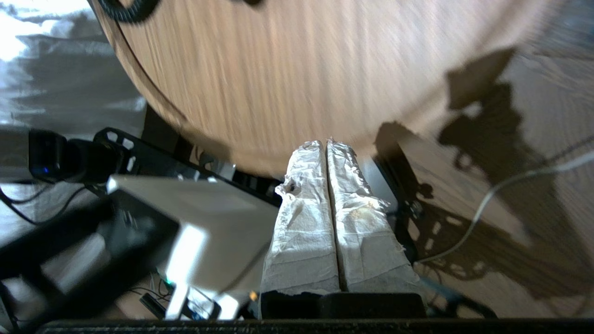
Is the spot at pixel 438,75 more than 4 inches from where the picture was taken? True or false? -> True
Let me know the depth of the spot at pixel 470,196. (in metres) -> 0.766 metres
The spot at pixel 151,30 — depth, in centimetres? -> 28.8 centimetres
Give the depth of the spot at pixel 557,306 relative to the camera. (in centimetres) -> 75.6 centimetres
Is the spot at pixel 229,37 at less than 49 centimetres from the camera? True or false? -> True
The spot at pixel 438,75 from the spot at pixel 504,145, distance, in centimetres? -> 63.5 centimetres
